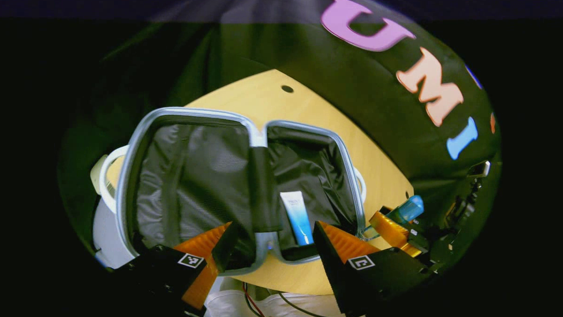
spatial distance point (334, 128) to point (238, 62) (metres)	0.60
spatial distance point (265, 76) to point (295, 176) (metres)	0.48
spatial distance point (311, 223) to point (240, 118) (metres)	0.28
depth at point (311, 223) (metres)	0.28
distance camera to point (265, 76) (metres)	0.52
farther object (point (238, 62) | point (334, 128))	point (238, 62)
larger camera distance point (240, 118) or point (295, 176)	point (295, 176)
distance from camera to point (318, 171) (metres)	0.35
